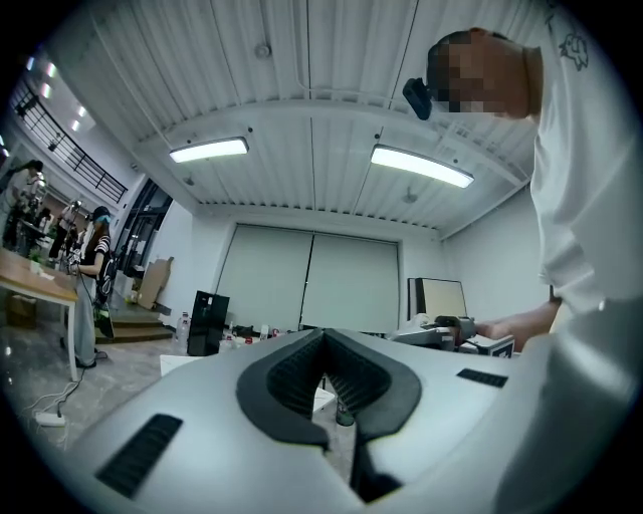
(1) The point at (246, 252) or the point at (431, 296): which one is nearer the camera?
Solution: Of the point at (246, 252) and the point at (431, 296), the lower depth value goes to the point at (431, 296).
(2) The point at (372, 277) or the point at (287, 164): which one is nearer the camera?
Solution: Of the point at (372, 277) and the point at (287, 164), the lower depth value goes to the point at (287, 164).
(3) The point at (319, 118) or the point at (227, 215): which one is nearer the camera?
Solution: Of the point at (319, 118) and the point at (227, 215), the lower depth value goes to the point at (319, 118).
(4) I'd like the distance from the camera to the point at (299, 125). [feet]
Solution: The point at (299, 125) sits 4.5 feet from the camera.
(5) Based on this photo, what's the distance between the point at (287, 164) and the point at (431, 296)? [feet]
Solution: A string stretched from the point at (287, 164) to the point at (431, 296) would measure 10.3 feet.
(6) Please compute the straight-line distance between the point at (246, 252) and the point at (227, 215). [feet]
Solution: A string stretched from the point at (246, 252) to the point at (227, 215) would measure 3.3 feet.
